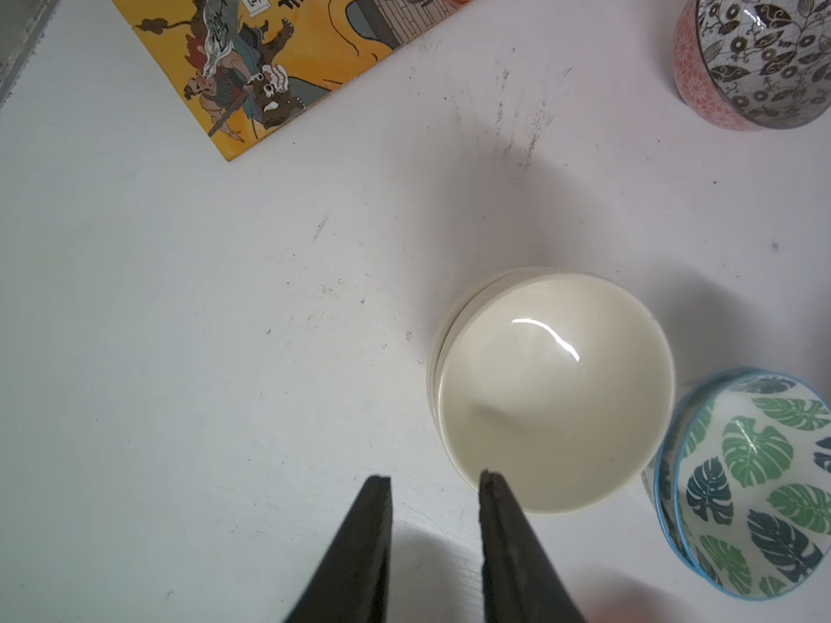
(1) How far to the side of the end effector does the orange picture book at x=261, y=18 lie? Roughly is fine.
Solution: 0.11 meters left
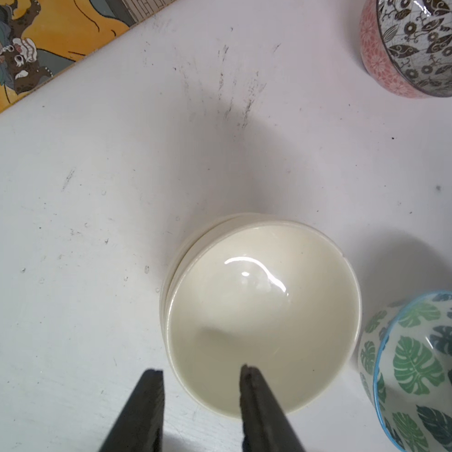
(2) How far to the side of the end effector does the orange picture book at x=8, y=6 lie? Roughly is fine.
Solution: 0.14 meters left
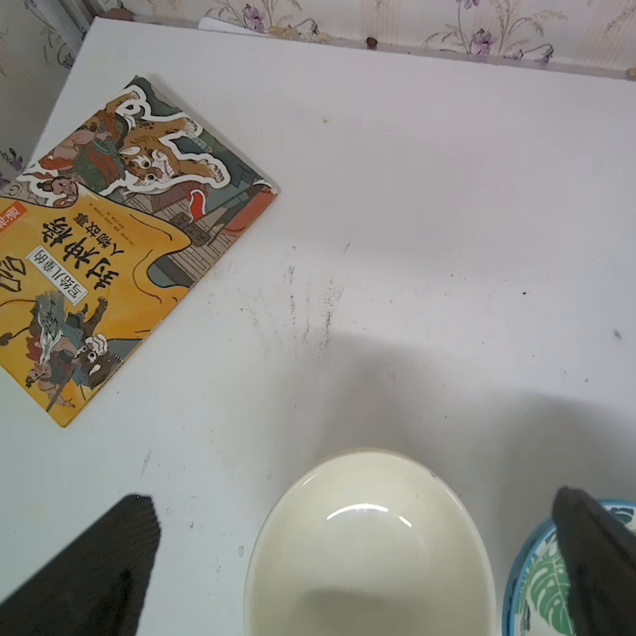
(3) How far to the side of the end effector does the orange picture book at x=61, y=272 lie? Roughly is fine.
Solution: 0.23 meters left
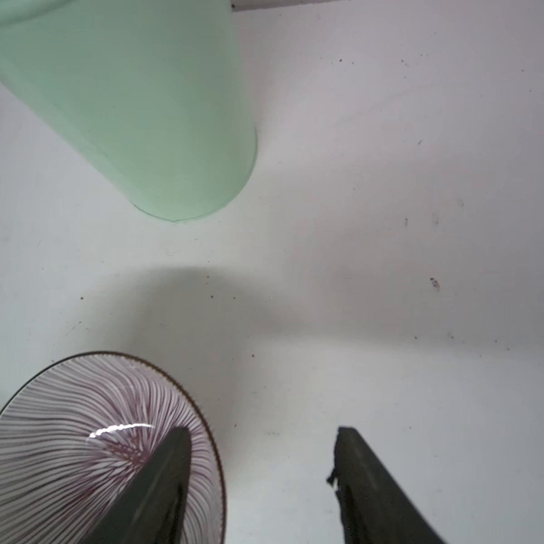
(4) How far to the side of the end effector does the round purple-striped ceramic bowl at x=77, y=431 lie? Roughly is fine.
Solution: 0.10 meters left
